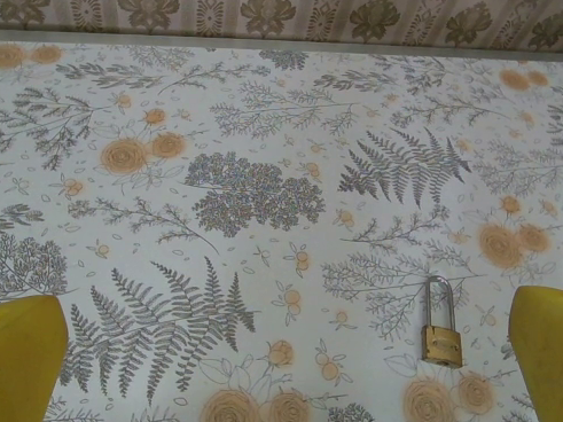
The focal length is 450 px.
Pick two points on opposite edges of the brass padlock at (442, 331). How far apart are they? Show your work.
True size ~ 7.6 cm
Edges: (442, 276), (442, 365)
Apparent size = 365 - 276 = 89 px
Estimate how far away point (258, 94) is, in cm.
49.4
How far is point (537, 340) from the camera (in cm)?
8.4
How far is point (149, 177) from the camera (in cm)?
40.6
